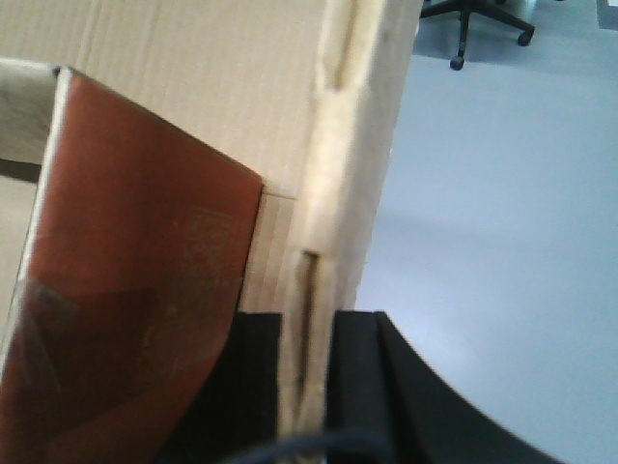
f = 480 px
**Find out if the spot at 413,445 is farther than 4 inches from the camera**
No

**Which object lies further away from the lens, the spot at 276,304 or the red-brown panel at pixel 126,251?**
The spot at 276,304

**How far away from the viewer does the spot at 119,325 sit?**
Around 6.1 inches

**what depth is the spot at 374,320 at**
Around 4.1 inches

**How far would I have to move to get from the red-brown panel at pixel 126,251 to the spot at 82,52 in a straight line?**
Around 7.5 inches

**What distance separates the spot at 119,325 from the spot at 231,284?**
Around 3.8 inches

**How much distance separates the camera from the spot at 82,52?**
Around 11.3 inches

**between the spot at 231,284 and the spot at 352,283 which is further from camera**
The spot at 231,284

